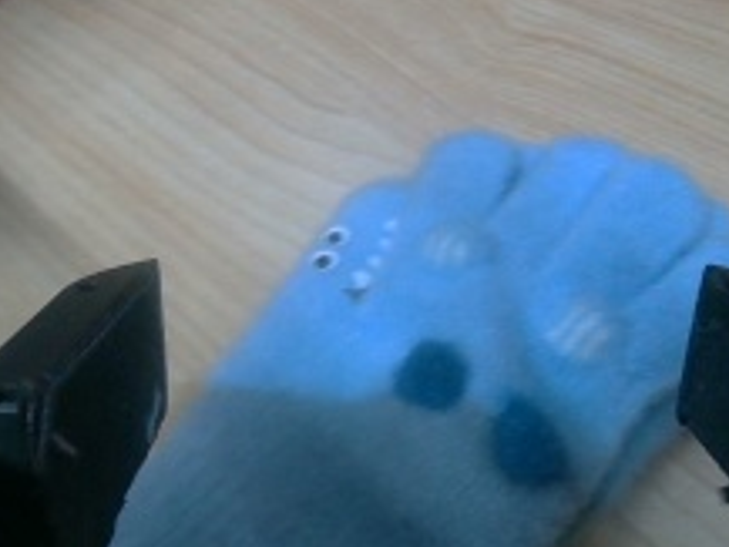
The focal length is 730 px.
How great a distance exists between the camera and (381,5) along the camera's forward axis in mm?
208

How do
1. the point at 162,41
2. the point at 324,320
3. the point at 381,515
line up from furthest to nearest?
the point at 162,41 → the point at 324,320 → the point at 381,515

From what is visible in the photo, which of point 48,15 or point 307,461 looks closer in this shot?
point 307,461

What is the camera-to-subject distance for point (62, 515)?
7.0 centimetres

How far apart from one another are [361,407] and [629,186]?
2.85 inches

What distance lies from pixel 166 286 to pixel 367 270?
0.054 m

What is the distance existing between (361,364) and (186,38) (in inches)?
5.04

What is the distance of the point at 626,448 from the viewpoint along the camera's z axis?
126 millimetres

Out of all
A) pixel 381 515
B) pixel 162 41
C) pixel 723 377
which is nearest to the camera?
pixel 723 377

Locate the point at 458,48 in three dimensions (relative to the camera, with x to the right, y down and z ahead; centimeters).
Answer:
(2.5, -6.0, 19.5)

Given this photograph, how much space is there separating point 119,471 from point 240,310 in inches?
3.21

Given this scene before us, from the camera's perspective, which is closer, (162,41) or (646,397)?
(646,397)

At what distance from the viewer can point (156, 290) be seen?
99mm

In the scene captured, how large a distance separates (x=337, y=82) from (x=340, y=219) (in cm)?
5.7

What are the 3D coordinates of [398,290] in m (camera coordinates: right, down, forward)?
(0.007, 0.003, 0.144)

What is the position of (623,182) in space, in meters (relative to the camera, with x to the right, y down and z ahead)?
(0.053, -0.019, 0.152)

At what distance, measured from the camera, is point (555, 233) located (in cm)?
14.9

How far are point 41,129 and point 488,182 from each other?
0.129 m

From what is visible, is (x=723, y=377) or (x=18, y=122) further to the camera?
(x=18, y=122)

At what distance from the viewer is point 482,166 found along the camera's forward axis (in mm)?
158

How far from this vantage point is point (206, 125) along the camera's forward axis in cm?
19.5

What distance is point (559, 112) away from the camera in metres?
0.179

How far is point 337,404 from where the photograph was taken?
130mm
